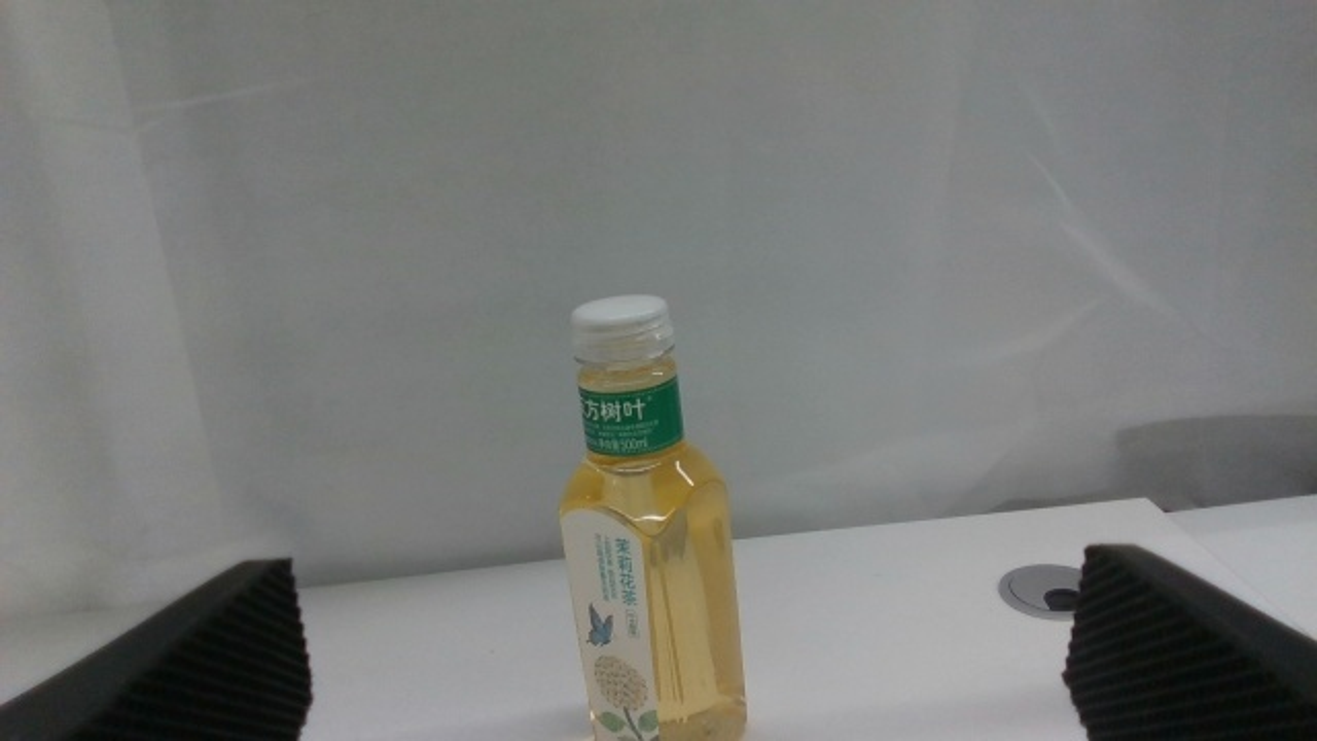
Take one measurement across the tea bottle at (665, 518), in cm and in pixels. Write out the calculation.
Actual size: about 7.1 cm
Edge pixels: (559, 528), (730, 513)
Size in the image = sqrt((730 - 559)^2 + (528 - 513)^2) = 172 px
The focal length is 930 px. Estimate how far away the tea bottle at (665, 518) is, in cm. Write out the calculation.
Depth = focal length * actual size / size in the image = 930 * 7.1 / 172 = 38.4 cm
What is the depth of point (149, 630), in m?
0.096
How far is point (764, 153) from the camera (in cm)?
54.9
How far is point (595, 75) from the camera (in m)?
0.531
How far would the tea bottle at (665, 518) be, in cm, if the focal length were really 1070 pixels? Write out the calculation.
Depth = focal length * actual size / size in the image = 1070 * 7.1 / 172 = 44.2 cm
